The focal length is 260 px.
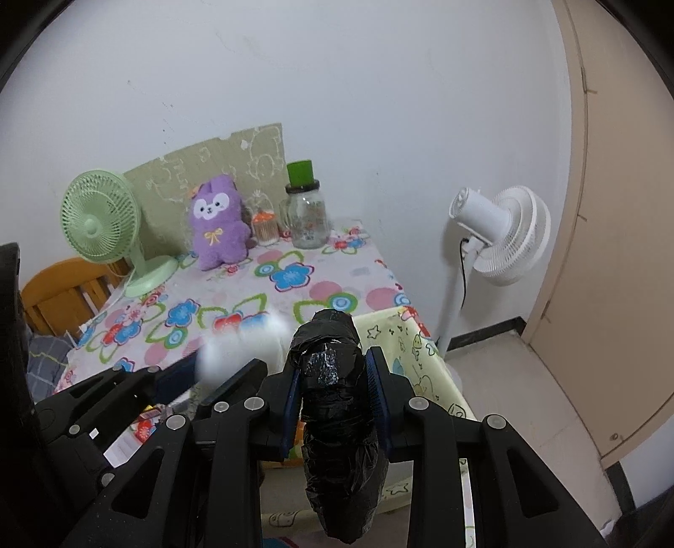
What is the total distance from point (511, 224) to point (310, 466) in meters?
0.673

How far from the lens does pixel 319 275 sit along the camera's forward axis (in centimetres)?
47.0

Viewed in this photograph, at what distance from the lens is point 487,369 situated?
1035 millimetres

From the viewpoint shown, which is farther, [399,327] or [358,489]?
[399,327]

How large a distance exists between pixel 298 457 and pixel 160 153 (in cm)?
70.7

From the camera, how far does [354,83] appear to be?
478 millimetres

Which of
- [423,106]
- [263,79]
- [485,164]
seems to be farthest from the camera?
[485,164]

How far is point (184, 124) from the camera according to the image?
46.1 centimetres

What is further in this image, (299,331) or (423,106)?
(423,106)

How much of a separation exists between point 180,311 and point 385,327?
0.384m

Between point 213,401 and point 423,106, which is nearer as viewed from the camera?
point 213,401

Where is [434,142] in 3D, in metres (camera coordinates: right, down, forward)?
(0.268, -0.395, 0.585)

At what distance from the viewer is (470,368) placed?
1.062 m

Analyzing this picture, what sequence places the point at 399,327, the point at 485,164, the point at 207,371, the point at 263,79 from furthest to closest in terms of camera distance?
1. the point at 485,164
2. the point at 263,79
3. the point at 399,327
4. the point at 207,371

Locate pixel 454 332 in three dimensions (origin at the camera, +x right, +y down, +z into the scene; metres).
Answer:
(0.541, 0.197, 1.073)

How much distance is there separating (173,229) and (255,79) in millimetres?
447

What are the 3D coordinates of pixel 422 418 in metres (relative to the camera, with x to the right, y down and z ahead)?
(0.027, 0.039, 0.069)

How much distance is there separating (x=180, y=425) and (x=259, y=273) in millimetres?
455

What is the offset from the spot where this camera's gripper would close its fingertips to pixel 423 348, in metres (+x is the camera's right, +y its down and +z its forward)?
(0.069, 0.011, 0.064)

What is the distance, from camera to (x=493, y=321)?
1.068 meters

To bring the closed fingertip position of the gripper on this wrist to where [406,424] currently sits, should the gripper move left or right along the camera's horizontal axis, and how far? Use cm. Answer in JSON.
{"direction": "right", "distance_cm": 2.1}

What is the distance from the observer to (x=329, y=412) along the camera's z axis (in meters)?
0.089

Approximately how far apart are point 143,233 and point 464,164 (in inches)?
37.59

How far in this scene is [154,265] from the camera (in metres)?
0.556

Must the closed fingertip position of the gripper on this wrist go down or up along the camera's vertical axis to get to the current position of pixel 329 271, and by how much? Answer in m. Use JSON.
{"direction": "up", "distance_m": 0.069}

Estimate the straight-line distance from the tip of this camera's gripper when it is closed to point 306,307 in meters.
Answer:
0.275

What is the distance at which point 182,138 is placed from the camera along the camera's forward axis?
48.0 centimetres
